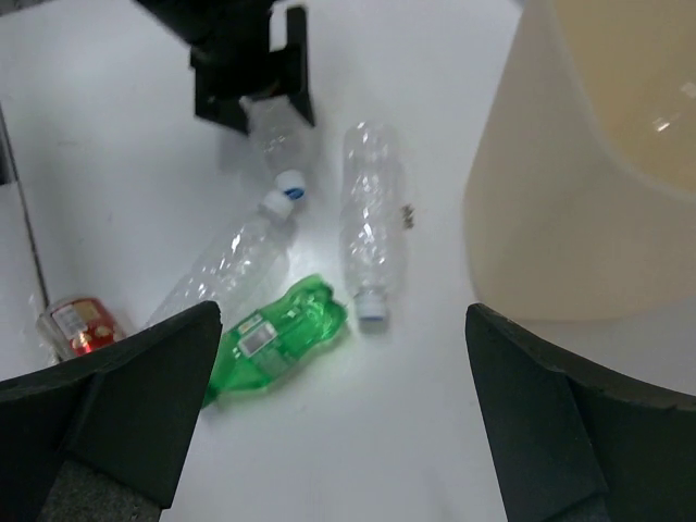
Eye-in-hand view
The white cap at (290, 179) measures 32 mm across.
Of the white cap at (290, 179) and the green bottle, the one nearer the lens is the green bottle.
